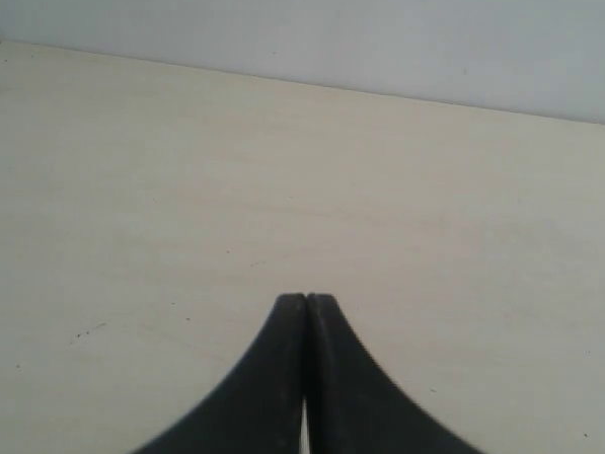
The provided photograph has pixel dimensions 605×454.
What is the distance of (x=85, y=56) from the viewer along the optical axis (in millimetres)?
606

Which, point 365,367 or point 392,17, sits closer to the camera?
point 365,367

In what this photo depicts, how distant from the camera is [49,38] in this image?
61.2cm

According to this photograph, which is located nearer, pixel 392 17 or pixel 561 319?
pixel 561 319

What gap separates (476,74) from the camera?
24.60 inches

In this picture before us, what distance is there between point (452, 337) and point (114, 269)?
235mm

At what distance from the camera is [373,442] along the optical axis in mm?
64

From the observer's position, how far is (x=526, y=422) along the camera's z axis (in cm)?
30.0

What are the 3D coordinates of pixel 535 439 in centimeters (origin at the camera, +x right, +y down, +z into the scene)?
(13.2, 12.0, 29.2)

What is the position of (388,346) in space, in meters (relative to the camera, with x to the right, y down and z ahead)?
(0.056, 0.077, 0.329)

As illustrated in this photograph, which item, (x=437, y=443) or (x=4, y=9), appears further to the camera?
(x=4, y=9)

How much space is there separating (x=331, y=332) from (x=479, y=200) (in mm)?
416

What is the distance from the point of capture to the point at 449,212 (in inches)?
17.84

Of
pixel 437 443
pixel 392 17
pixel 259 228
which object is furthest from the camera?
pixel 392 17

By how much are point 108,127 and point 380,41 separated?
1.088 feet

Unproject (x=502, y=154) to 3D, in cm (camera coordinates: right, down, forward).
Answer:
(22.2, -8.1, 55.3)

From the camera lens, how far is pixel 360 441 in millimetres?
64

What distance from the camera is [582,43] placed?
594mm

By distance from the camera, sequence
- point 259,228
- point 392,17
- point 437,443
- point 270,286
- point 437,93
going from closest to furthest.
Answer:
point 437,443 < point 270,286 < point 259,228 < point 392,17 < point 437,93

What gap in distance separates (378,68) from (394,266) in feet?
1.08

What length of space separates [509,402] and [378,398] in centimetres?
27.1

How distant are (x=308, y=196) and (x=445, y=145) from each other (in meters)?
0.20

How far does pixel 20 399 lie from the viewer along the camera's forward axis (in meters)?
0.27
